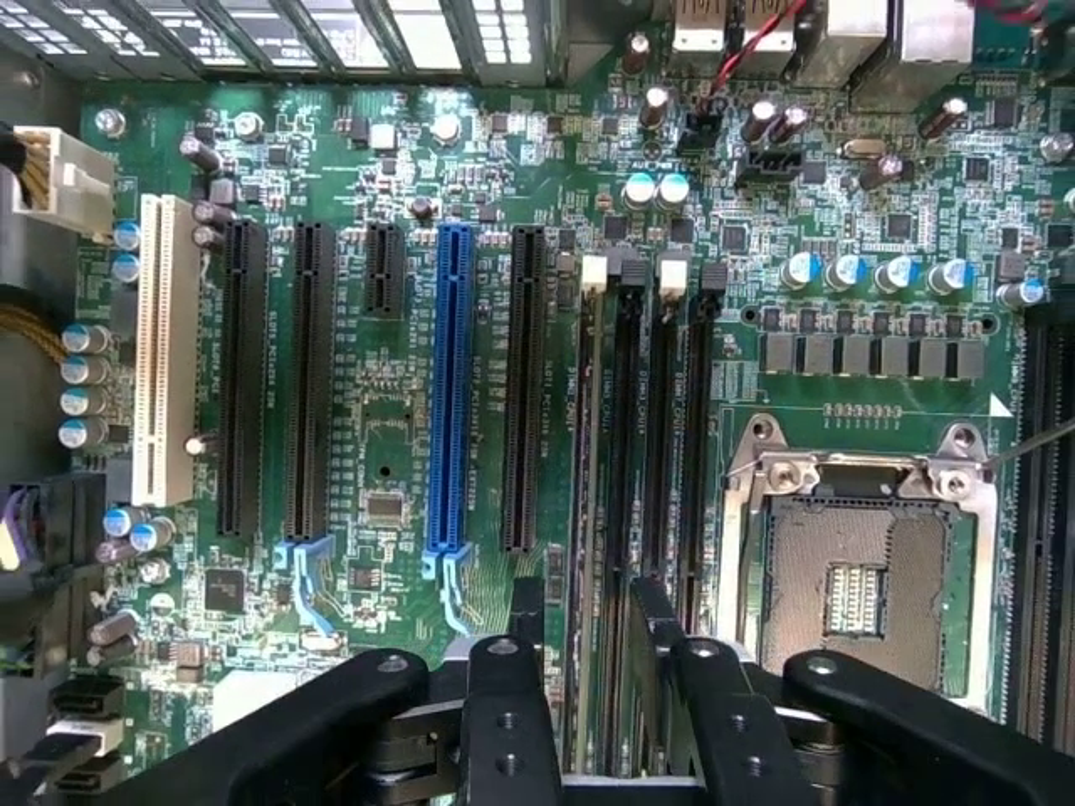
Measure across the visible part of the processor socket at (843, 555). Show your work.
Real size ≈ 7.7 cm
Edge pixels: (719, 545), (994, 568)
Size in pixels = √((994 − 719)² + (568 − 545)²) = 276 px
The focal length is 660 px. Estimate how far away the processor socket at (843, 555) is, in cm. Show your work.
Distance = focal length × real size ÷ size in pixels = 660 × 7.7 ÷ 276 = 18.4 cm
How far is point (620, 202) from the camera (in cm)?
18.8
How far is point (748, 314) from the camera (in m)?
0.186
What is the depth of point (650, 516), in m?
0.186
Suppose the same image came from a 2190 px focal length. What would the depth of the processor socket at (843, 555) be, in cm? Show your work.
Distance = focal length × real size ÷ size in pixels = 2190 × 7.7 ÷ 276 = 61.1 cm
